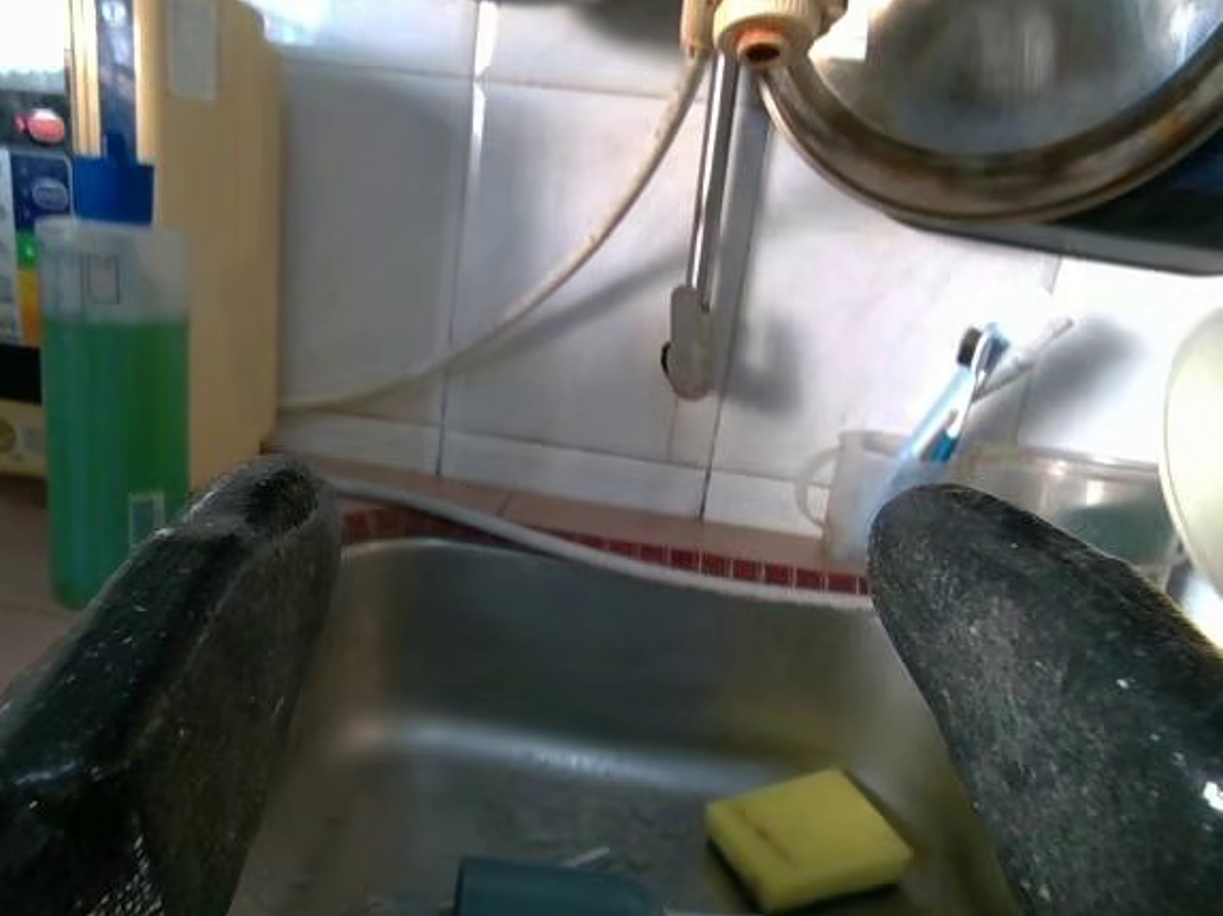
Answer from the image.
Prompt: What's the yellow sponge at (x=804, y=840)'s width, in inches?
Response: 3.8 inches.

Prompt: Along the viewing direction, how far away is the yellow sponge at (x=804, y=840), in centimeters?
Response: 47.6 centimeters.

